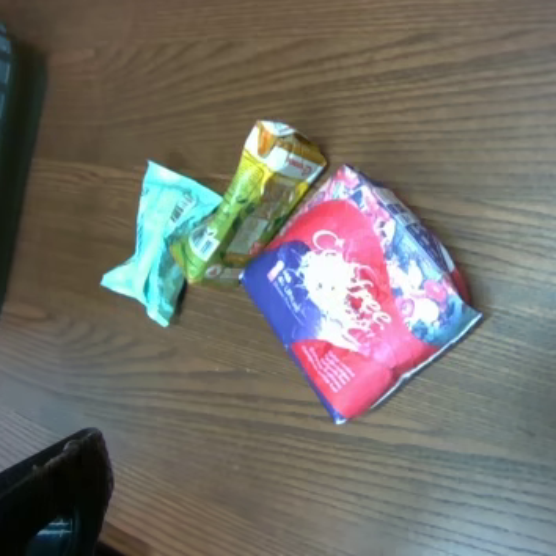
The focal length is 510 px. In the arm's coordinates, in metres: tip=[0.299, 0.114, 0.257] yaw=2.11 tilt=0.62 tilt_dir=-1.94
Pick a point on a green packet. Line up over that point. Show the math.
Green packet: at (283, 162)
Going straight down, the gripper lands at: (517, 342)
Gap right in the image ≈ -0.156 m
Gap up in the image ≈ 0.126 m
Image right, in the arm's axes = (cos(yaw), sin(yaw)) = (cos(2.11), sin(2.11)) = (-0.513, 0.858)
Image up, in the arm's axes = (-sin(yaw), cos(yaw)) = (-0.858, -0.513)
Move = gap right · image right + gap up · image up = -0.156 · (-0.513, 0.858) + 0.126 · (-0.858, -0.513) = (-0.028, -0.198) m
Goal = tip + move = (0.299, 0.114) + (-0.028, -0.198) = (0.271, -0.084) m
Distance to move = √((-0.028)² + (-0.198)²) = 0.200 m
Lined up to begin with (within 0.02 m)? 0.200 ≥ 0.02, so no
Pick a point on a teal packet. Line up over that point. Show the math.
Teal packet: at (178, 201)
Going straight down, the gripper lands at: (517, 342)
Gap right in the image ≈ -0.279 m
Gap up in the image ≈ 0.111 m
Image right, in the arm's axes = (cos(yaw), sin(yaw)) = (cos(2.11), sin(2.11)) = (-0.513, 0.858)
Image up, in the arm's axes = (-sin(yaw), cos(yaw)) = (-0.858, -0.513)
Move = gap right · image right + gap up · image up = -0.279 · (-0.513, 0.858) + 0.111 · (-0.858, -0.513) = (0.048, -0.296) m
Goal = tip + move = (0.299, 0.114) + (0.048, -0.296) = (0.347, -0.182) m
Distance to move = √(0.048² + (-0.296)²) = 0.300 m
Lined up to begin with (within 0.02 m)? 0.300 ≥ 0.02, so no
